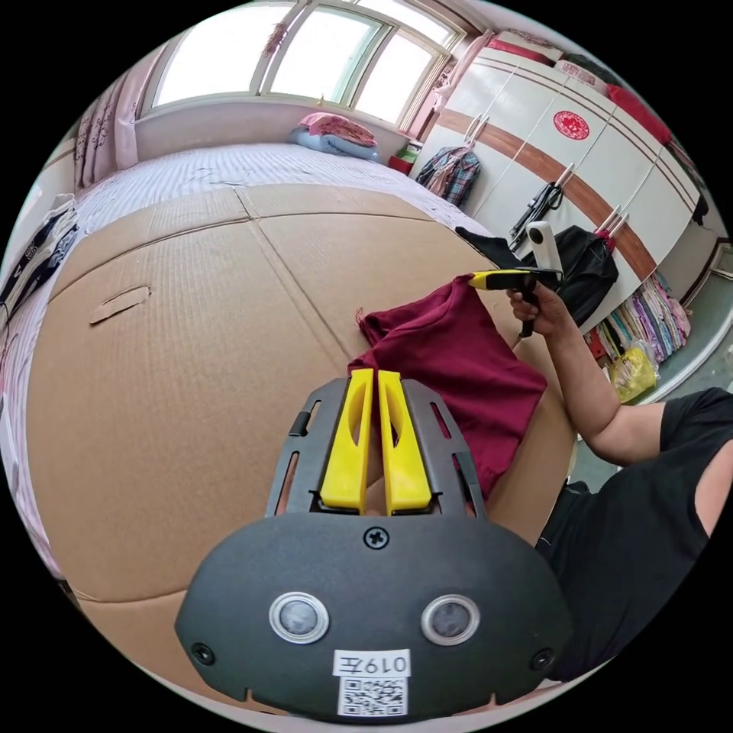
[request] Quick one: the spot at pixel 288,199 or the spot at pixel 248,295, which is farther out from the camera?
[reply] the spot at pixel 288,199
[request] Okay, the spot at pixel 488,197 versus the spot at pixel 287,255: which one's closer to the camera?
[reply] the spot at pixel 287,255
[request] Is the spot at pixel 363,318 set back farther from the camera than the spot at pixel 223,322?
[reply] yes
[request] How far away from the viewer does the spot at pixel 218,325 sit? Round it.
[reply] roughly 0.24 metres
[request] I'm wondering how far the spot at pixel 288,199 is from the spot at pixel 488,197. Round it.
[reply] roughly 2.45 metres
